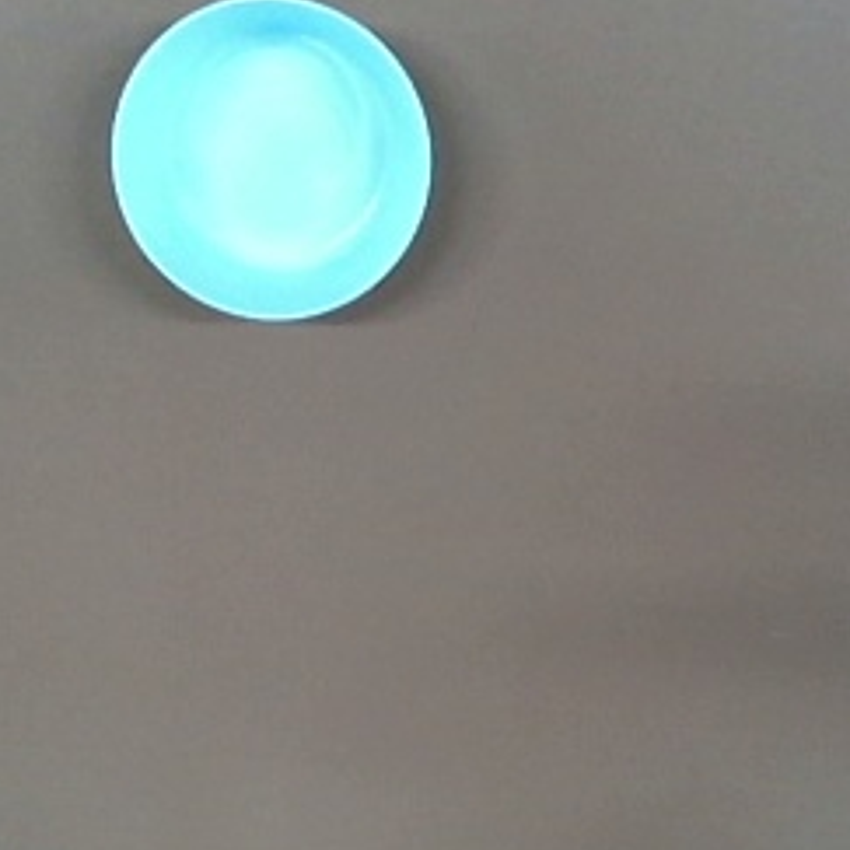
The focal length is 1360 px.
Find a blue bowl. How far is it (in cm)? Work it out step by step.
Position in the image: (274, 159)
Edges: (110, 157), (431, 157)
Size in the image = 431 − 110 = 321 px
Real size ≈ 12.4 cm
Distance from the camera = focal length × real size ÷ size in the image = 1360 × 12.4 ÷ 321 = 52.5 cm
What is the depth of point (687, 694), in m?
0.637
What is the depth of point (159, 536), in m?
0.604
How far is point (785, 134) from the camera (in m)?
0.557
